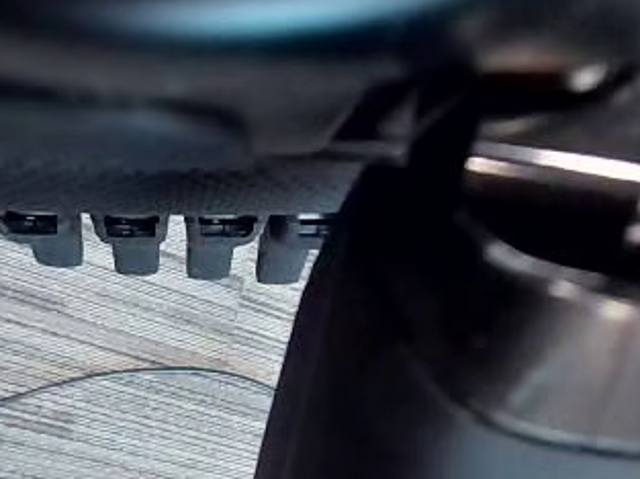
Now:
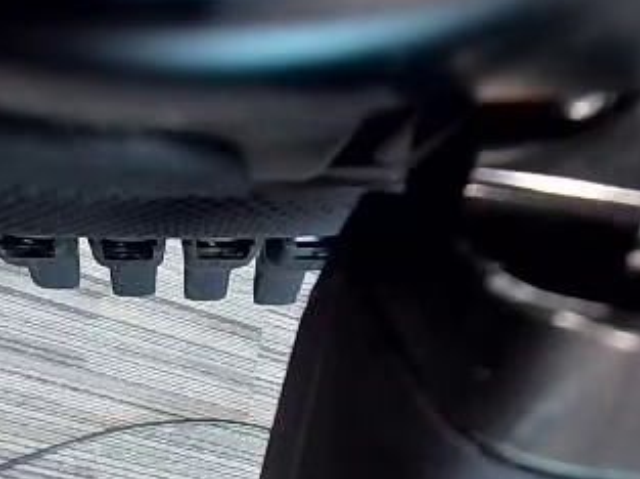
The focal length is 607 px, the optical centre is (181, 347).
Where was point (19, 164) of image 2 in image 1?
on the gripper
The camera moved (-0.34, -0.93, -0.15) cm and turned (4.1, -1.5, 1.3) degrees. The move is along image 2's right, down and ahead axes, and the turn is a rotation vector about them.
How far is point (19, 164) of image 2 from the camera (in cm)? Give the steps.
Same point in image 1: it moves with the camera, so can't triangulate
Depth by eye ≈ 6.1 cm
